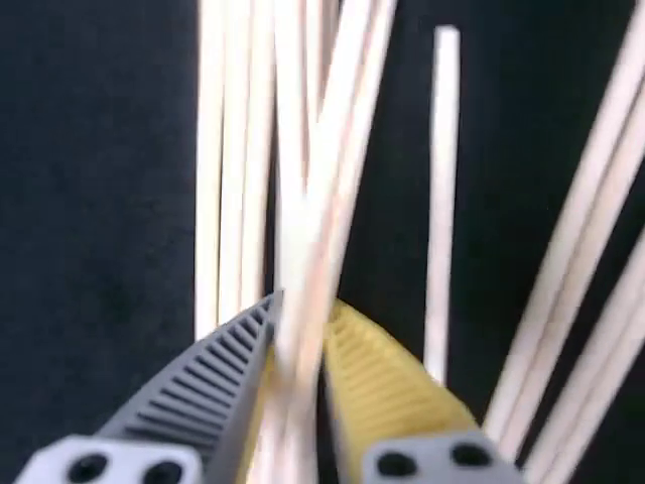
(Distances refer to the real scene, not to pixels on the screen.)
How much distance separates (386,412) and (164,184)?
0.240ft

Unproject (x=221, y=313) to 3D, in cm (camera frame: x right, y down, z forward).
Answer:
(-2.4, 2.1, 12.4)

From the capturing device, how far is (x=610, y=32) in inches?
3.78

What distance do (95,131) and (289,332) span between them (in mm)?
67

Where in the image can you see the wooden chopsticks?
(303, 202)

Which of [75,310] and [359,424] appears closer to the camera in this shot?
[359,424]

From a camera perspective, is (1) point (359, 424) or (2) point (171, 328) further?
(2) point (171, 328)

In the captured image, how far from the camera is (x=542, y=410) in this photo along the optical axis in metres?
0.128

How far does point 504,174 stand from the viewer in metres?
0.106

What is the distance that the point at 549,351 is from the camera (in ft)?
0.389

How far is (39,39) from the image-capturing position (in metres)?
0.102

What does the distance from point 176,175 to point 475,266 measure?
0.253 feet

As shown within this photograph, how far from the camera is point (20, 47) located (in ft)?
0.337

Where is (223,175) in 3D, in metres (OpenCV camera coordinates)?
(-0.021, -0.014, 0.110)

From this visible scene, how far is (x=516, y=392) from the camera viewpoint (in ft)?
0.402

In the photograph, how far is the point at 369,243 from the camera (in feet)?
0.378

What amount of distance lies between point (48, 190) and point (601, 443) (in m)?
0.162
